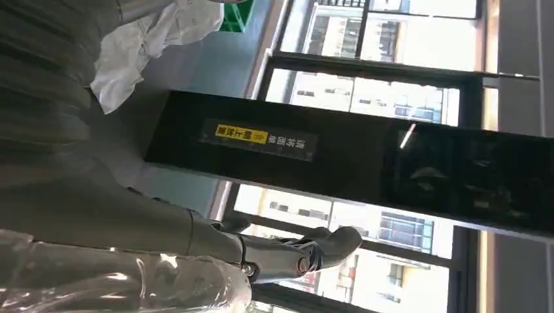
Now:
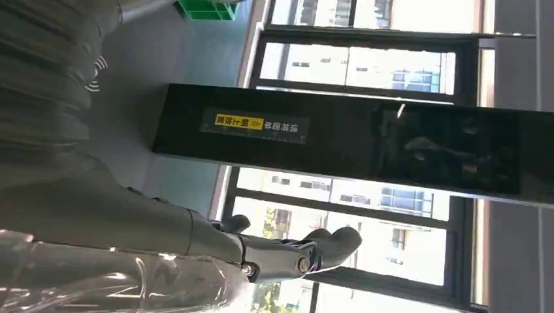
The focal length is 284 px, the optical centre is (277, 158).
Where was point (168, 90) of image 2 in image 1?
[169, 97]
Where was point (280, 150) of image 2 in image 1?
[283, 167]
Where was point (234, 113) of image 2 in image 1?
[237, 124]
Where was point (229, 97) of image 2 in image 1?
[233, 107]
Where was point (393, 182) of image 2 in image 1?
[402, 209]
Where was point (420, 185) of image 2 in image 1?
[435, 213]
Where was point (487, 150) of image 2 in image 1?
[510, 179]
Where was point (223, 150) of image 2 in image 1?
[221, 163]
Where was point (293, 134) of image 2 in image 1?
[299, 150]
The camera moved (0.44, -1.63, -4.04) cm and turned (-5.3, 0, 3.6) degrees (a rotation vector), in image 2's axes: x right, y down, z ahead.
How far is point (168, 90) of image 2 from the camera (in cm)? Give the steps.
Match in image 1: (169, 97)
Lens distortion: small
Corrected for the turn = (169, 97) rotated by (5.3, 0, -3.6) degrees = (162, 76)
Disparity in y = 76 - 90 = -14 px
Pixels from centre = 76 - 158 = -82 px
Depth = (focal length * move down - pixels from centre * move ahead) / disparity = (284 * (-1.63) - (-82) * (-4.04)) / (-14) = (-462.92 - 331.28) / (-14) = -794.2 / (-14) = 56.7 cm
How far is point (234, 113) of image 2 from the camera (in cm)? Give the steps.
Match in image 1: (237, 124)
Lens distortion: small
Corrected for the turn = (237, 124) rotated by (5.3, 0, -3.6) degrees = (233, 100)
Disparity in y = 100 - 113 = -13 px
Pixels from centre = 100 - 158 = -58 px
Depth = (focal length * move down - pixels from centre * move ahead) / disparity = (284 * (-1.63) - (-58) * (-4.04)) / (-13) = (-462.92 - 234.32) / (-13) = -697.24 / (-13) = 53.6 cm
